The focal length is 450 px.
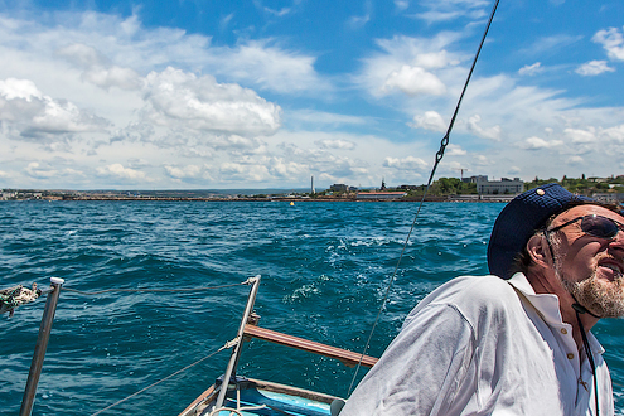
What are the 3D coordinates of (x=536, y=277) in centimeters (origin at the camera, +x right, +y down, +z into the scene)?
(85, 27, 168)

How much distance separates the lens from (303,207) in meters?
47.8

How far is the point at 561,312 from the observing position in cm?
158

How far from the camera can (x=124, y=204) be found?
65.6m

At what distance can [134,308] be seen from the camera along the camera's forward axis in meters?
8.03

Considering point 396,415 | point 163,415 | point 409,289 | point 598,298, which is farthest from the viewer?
point 409,289

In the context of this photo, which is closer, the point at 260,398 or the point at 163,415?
the point at 260,398

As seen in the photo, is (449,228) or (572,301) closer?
(572,301)

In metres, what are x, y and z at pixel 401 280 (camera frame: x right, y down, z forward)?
(2.01, 1.61, 9.96)

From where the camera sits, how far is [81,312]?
7.71 m

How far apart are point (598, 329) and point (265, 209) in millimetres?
37944

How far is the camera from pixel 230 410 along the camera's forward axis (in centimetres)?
335

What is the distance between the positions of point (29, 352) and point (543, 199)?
6980mm

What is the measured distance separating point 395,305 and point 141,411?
4.93 m

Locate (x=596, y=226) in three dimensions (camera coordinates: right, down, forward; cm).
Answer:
(103, 7, 159)

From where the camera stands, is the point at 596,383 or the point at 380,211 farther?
the point at 380,211

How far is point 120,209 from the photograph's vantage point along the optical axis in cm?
4911

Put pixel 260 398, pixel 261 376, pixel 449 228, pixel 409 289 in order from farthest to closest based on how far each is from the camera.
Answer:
pixel 449 228 > pixel 409 289 > pixel 261 376 > pixel 260 398

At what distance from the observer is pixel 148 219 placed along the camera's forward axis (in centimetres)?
3105

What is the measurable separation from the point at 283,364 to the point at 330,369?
60 centimetres

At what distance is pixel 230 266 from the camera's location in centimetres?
1187

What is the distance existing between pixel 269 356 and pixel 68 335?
300 centimetres

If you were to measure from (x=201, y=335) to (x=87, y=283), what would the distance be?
177 inches
